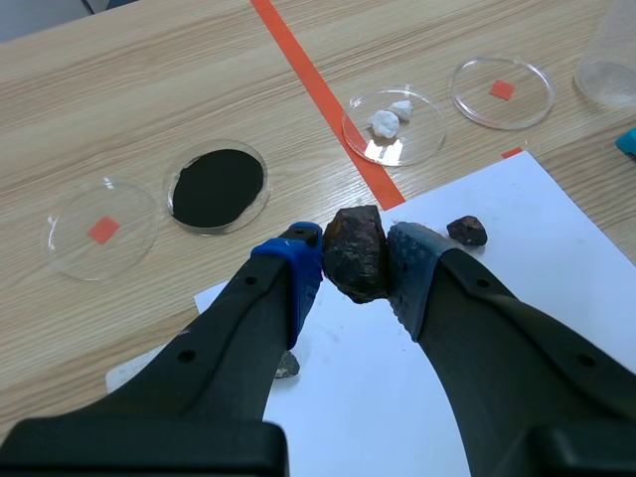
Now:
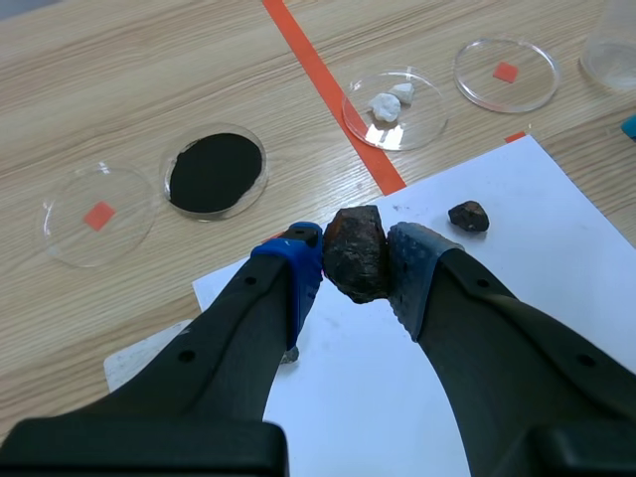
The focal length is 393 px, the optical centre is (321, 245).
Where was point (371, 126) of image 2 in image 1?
[370, 142]
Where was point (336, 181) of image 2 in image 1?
[336, 196]
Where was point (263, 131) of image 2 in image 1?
[265, 147]
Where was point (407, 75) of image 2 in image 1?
[406, 92]
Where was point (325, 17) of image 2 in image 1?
[325, 36]
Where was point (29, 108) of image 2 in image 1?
[36, 125]
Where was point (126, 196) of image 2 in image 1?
[130, 210]
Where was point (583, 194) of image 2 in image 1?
[580, 208]
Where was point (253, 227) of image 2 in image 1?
[255, 241]
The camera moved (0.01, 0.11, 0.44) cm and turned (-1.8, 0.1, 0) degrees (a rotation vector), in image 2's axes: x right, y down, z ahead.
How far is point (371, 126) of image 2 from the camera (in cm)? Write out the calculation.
Match in image 1: (370, 142)
Lens distortion: small
Corrected for the turn = (370, 142) rotated by (1.8, -0.1, 0) degrees = (370, 129)
Parallax in y = 129 - 126 = 3 px, too small to triangulate
Depth: about 33.5 cm
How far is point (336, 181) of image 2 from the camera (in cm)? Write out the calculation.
Match in image 1: (336, 196)
Lens distortion: small
Corrected for the turn = (336, 196) rotated by (1.8, -0.1, 0) degrees = (335, 183)
Parallax in y = 183 - 181 = 2 px, too small to triangulate
Depth: about 31.4 cm
